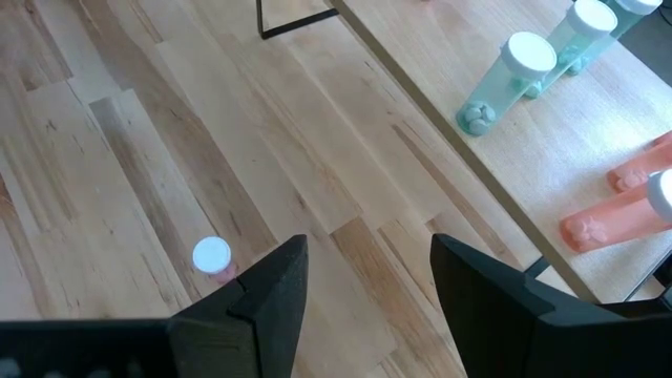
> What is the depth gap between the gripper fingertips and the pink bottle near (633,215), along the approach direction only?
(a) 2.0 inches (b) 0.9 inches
a
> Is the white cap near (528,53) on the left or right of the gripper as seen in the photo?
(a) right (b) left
a
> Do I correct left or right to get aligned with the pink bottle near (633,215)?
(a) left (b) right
b
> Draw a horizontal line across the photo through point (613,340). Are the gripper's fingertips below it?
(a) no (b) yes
a
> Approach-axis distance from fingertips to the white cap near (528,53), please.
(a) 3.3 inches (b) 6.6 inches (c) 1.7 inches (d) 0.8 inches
a
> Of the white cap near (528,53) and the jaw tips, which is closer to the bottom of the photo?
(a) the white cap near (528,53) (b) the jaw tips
b
